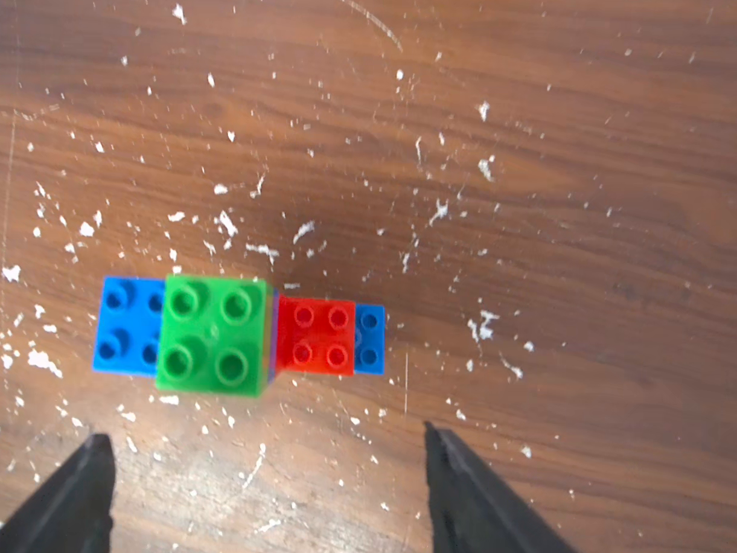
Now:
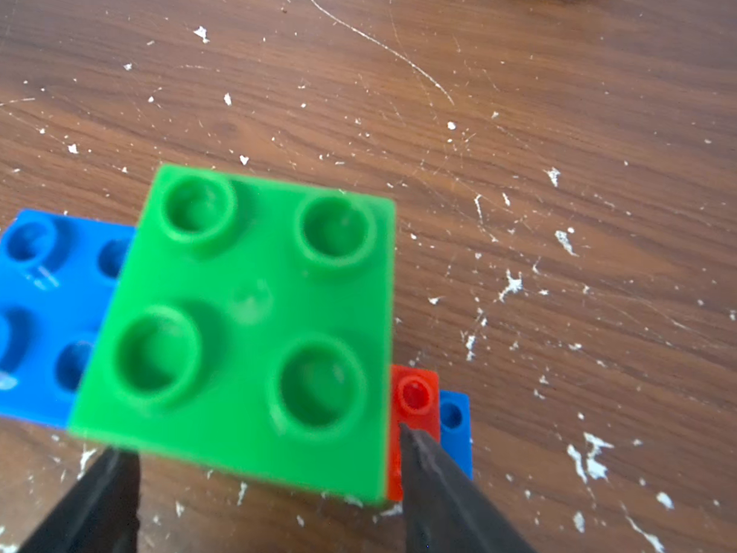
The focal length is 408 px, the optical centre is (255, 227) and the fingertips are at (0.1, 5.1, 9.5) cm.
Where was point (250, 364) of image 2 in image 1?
[210, 360]
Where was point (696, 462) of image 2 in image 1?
[556, 320]
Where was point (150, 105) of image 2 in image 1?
[150, 97]
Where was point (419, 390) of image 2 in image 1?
[341, 315]
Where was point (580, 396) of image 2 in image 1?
[481, 287]
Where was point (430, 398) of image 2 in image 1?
[346, 319]
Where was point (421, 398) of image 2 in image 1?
[342, 320]
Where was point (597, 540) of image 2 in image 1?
[479, 375]
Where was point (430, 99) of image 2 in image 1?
[382, 50]
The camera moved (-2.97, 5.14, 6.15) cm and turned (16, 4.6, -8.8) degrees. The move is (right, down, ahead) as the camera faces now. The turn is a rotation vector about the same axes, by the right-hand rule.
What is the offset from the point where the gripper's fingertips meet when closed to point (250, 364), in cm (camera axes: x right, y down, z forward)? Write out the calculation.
In image 1: (210, 360)
Lens distortion: small, but non-square pixels can throw off triangulation
Estimated depth ≈ 4.5 cm
Right of the camera = (x - centre x) · depth / focal length = (250 - 255) · 4.5 / 408 = -0.1 cm
Down from the camera = (y - centre y) · depth / focal length = (364 - 227) · 4.5 / 408 = 1.5 cm
Offset = (right, down, depth) - fingertips = (-0.1, 1.5, 4.5) - (0.1, 5.1, 9.5) = (-0.2, -3.6, -5.0) cm
Between the fingers? no
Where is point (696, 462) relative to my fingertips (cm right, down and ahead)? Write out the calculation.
In image 1: (556, 320)
Lens distortion: small
Without the rotation = (556, 320) rotated by (-16, -4.6, 8.8) degrees = (514, 490)
Parallax in x = 514 - 696 = -182 px
Pixels from centre = 514 - 255 = 259 px
Depth = (focal length · move right - pixels from centre · move ahead) / parallax = (408 · (-2.97) - 259 · 6.15) / (-182) = (-1211.76 - 1592.85) / (-182) = -2804.61 / (-182) = 15.4 cm
Right of the camera ≈ 16.7 cm
Down from the camera ≈ 8.4 cm
Offset = (right, down, depth) - fingertips = (16.7, 8.4, 15.4) - (0.1, 5.1, 9.5) = (16.6, 3.3, 5.9) cm
Between the fingers? no
